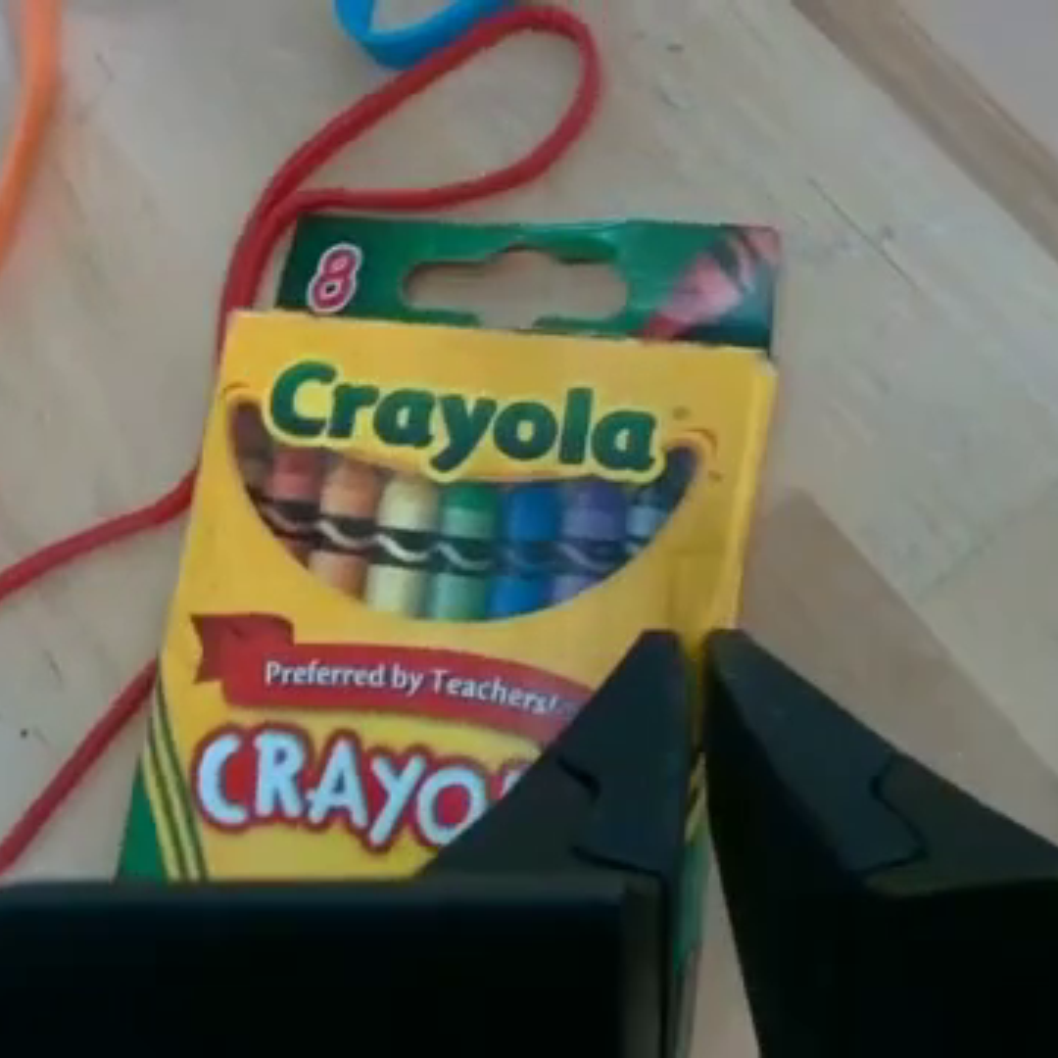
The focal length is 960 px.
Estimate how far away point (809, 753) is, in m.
0.076
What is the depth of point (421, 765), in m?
0.115
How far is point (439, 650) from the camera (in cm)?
11.7
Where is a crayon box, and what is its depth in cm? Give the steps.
Pixel: (480, 486)
Endpoints: (192, 508), (733, 604)
Apparent span = √((733 - 192)² + (604 - 508)²) = 549 px
Physical span ≈ 7.1 cm
Depth = focal length × physical span / apparent span = 960 × 7.1 / 549 = 12.4 cm
